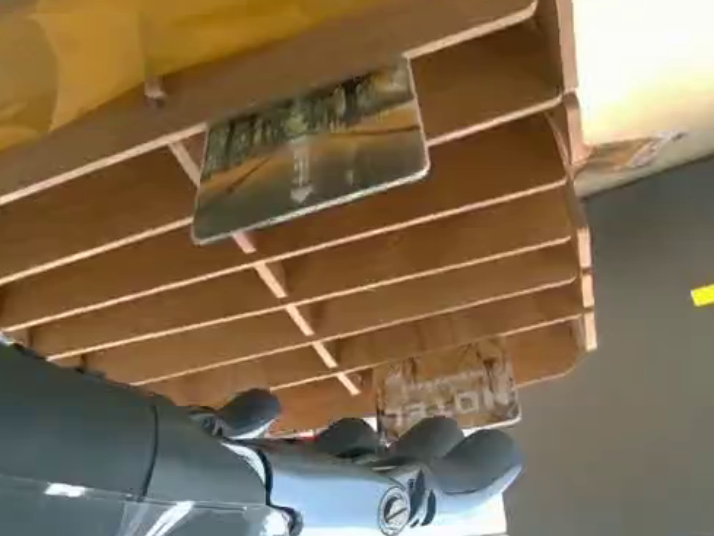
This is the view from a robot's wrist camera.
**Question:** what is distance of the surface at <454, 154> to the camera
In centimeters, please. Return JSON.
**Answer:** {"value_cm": 20.2}

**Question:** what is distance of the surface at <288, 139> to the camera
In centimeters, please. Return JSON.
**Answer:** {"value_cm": 15.2}

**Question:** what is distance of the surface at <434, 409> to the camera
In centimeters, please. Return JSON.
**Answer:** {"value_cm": 24.0}

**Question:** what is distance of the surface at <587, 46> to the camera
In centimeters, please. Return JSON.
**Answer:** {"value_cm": 31.5}

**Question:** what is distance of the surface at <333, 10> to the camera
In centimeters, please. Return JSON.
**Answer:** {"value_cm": 16.3}

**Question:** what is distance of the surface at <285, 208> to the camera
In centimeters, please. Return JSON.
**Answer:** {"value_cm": 13.8}

